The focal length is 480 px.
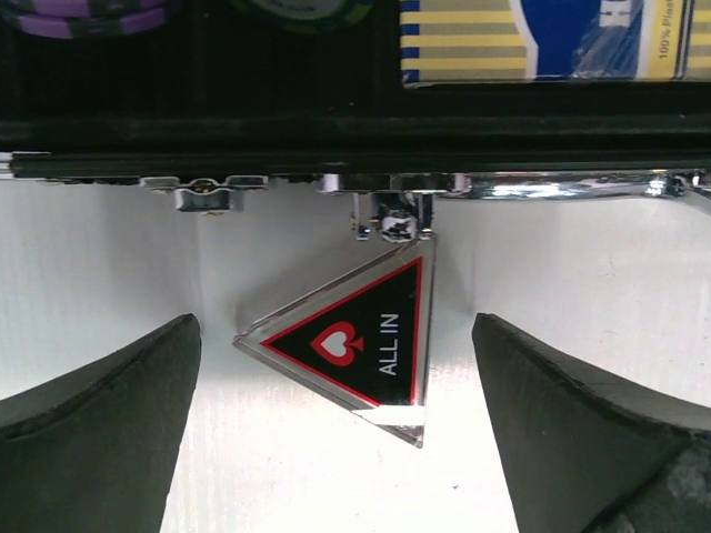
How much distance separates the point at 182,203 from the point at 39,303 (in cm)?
7.6

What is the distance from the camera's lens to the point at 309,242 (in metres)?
0.15

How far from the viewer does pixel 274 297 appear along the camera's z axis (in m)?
0.15

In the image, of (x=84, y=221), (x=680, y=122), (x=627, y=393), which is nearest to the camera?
(x=627, y=393)

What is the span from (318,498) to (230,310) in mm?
74

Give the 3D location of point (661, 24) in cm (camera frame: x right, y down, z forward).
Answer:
(7.3, -5.8, 11.6)

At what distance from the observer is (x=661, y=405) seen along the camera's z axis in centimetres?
7.9

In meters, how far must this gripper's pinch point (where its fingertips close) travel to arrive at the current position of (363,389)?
0.02

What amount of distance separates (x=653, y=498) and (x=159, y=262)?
13.4cm

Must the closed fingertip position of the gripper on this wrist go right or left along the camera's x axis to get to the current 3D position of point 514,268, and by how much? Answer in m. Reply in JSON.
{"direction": "right", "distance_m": 0.057}

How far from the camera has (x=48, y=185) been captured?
0.456 feet

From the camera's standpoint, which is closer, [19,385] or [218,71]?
[218,71]

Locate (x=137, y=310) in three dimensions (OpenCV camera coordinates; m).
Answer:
(-0.069, 0.014, 0.148)

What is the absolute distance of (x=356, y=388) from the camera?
0.15 meters

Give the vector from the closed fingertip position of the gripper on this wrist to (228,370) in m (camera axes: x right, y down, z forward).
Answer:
(-0.036, 0.016, 0.006)

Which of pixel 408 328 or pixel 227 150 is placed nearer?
pixel 227 150

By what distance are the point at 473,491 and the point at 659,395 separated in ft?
0.34

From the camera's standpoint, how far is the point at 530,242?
0.505 ft

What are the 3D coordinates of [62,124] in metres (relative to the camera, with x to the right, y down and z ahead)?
(-0.064, -0.031, 0.102)

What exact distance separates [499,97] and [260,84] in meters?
0.06

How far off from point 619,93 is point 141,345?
0.13 meters

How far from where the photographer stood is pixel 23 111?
10.2cm

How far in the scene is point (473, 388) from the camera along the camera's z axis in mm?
163

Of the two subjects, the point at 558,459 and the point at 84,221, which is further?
the point at 84,221

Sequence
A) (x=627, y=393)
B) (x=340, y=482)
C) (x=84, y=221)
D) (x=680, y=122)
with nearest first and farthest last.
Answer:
(x=627, y=393), (x=680, y=122), (x=84, y=221), (x=340, y=482)

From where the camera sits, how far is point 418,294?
0.15 meters

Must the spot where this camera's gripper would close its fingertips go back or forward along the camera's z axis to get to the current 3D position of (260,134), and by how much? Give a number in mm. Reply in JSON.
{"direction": "back", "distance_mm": 46}
